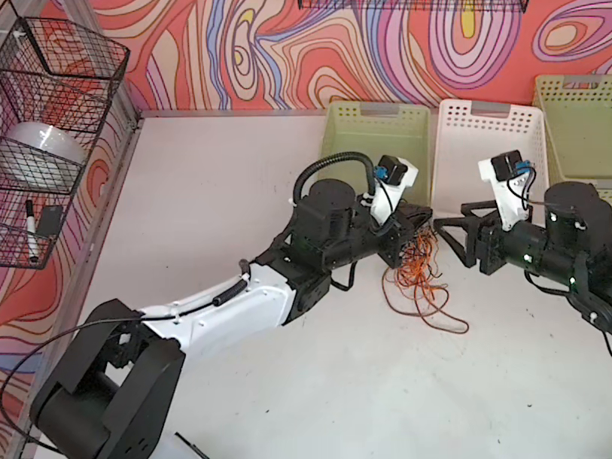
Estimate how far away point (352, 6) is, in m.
1.088
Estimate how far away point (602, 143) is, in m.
1.203
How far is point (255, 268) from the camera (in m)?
0.623
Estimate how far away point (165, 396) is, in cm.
45.5
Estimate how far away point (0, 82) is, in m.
0.769
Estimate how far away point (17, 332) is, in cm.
86.3
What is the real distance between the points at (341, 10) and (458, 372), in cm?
70.7
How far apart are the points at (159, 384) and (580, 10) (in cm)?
101.2
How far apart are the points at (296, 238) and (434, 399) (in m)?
0.375
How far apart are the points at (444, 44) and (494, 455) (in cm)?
76.7
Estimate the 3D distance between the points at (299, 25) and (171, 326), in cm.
76.4
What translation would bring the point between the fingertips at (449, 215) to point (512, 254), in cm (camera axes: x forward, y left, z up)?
-9.4, -6.4, -3.9
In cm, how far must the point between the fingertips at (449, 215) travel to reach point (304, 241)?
21.6
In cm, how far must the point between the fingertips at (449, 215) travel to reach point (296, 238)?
22.2
